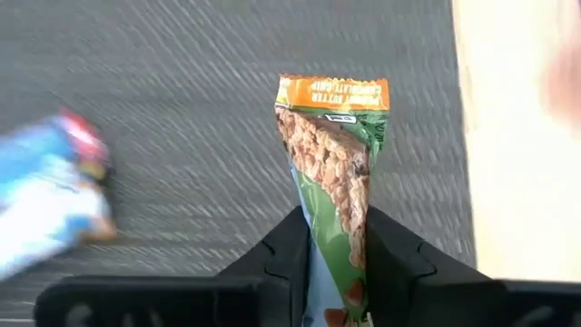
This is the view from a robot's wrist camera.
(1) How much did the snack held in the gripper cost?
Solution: The photo doesn't show what the snack cost, so I can't tell.
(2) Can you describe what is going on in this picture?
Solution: A black gripper is around a colourful packaged snack bar, above a dark grey, streaked surface. A blurry blue and white item with some red on it lies to the left, and a pale, cream-coloured area runs along the right side.
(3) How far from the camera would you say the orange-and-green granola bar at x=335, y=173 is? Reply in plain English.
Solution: Roughly 8.1 centimeters.
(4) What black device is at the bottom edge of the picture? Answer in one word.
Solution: Gripper
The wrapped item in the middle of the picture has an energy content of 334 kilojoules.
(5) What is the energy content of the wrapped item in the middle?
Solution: 334 kilojoules
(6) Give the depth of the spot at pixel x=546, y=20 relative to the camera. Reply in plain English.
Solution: I'd say 19.6 centimeters.
